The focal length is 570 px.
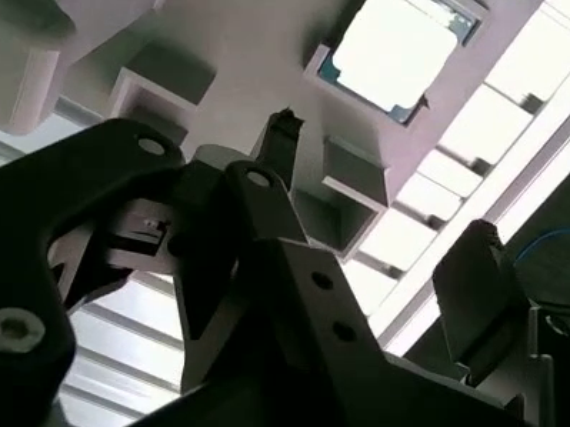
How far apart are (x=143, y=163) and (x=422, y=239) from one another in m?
0.231

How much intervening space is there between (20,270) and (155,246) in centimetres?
3.5

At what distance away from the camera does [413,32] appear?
234 millimetres

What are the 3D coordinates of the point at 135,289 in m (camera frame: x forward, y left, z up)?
(0.347, 0.090, -0.046)

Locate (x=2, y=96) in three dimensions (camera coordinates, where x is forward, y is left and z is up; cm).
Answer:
(13.1, 6.2, 2.6)

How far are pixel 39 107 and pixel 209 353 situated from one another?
0.073 meters

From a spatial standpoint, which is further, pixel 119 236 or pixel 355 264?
pixel 355 264

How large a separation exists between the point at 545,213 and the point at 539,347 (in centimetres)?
120.7

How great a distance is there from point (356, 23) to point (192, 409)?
0.199 meters

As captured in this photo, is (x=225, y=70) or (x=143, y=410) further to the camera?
(x=143, y=410)

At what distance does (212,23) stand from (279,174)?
154 mm

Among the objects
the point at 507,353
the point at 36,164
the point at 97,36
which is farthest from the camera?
the point at 97,36

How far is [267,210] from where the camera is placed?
0.343ft

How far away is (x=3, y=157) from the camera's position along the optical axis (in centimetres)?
30.7

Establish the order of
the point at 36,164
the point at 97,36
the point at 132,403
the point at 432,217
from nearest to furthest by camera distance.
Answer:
the point at 36,164 → the point at 97,36 → the point at 432,217 → the point at 132,403

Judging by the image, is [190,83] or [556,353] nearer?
[556,353]

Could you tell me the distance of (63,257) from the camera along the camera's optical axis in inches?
3.52

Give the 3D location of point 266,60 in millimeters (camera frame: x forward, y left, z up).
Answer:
(262, 8, 70)

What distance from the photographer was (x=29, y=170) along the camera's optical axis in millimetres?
92

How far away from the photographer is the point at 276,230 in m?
0.100

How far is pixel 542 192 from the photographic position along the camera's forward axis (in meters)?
0.288

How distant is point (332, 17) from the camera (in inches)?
9.80

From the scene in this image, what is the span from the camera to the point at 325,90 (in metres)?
0.266
